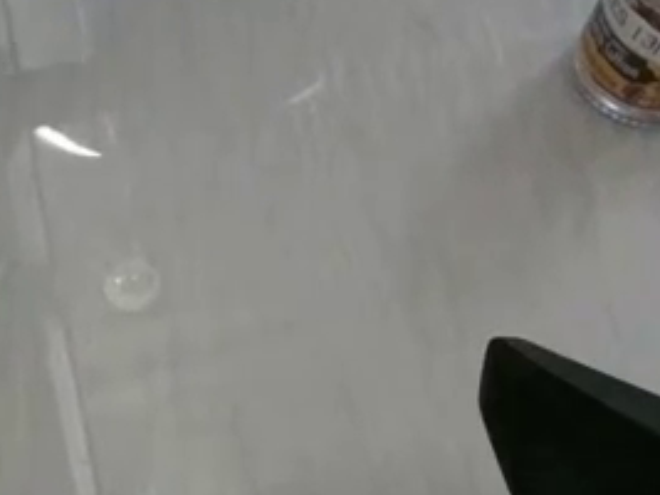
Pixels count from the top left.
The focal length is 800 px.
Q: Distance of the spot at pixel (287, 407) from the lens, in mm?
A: 211 mm.
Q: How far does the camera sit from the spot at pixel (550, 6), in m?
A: 0.279 m.
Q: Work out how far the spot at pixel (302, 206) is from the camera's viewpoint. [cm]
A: 23.8 cm.
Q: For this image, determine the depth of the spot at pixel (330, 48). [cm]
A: 26.5 cm.
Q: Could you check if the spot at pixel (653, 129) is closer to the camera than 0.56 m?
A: Yes.
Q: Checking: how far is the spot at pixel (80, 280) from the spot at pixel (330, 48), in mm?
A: 110 mm.
